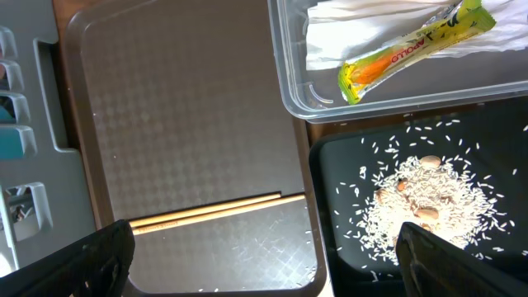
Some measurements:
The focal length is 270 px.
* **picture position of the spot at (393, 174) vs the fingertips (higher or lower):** higher
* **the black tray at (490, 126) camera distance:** 25.6 centimeters
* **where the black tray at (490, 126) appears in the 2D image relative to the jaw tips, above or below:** above
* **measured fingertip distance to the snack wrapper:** 22.1 centimeters
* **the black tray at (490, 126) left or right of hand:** right
